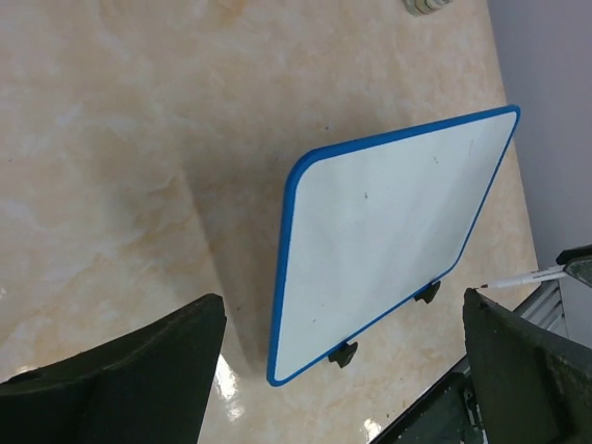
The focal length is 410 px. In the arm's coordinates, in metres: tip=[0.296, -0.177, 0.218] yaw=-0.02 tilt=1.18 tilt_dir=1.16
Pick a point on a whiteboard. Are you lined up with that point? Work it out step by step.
Whiteboard: pixel (380, 210)
Going straight down, the gripper lands at: (157, 308)
Gap right in the picture ≈ 0.123 m
Gap up in the picture ≈ 0.074 m
Picture right, in the arm's axes = (cos(yaw), sin(yaw)) = (cos(-0.02), sin(-0.02)) = (1.000, -0.020)
Picture up, in the arm's axes = (-sin(yaw), cos(yaw)) = (0.020, 1.000)
Move = gap right × picture right + gap up × picture up = 0.123 × (1.000, -0.020) + 0.074 × (0.020, 1.000) = (0.124, 0.072) m
New position = tip + move = (0.296, -0.177) + (0.124, 0.072) = (0.420, -0.105) m
Length of the move = √(0.124² + 0.072²) = 0.143 m
Lined up (within 0.02 m)? 0.143 ≥ 0.02, so no
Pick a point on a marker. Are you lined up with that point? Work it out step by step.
Marker: pixel (556, 272)
Going straight down, the gripper lands at: (157, 308)
Gap right in the picture ≈ 0.281 m
Gap up in the picture ≈ 0.033 m
Picture right, in the arm's axes = (cos(yaw), sin(yaw)) = (cos(-0.02), sin(-0.02)) = (1.000, -0.020)
Picture up, in the arm's axes = (-sin(yaw), cos(yaw)) = (0.020, 1.000)
Move = gap right × picture right + gap up × picture up = 0.281 × (1.000, -0.020) + 0.033 × (0.020, 1.000) = (0.282, 0.027) m
New position = tip + move = (0.296, -0.177) + (0.282, 0.027) = (0.578, -0.150) m
Length of the move = √(0.282² + 0.027²) = 0.283 m
Lined up (within 0.02 m)? 0.283 ≥ 0.02, so no
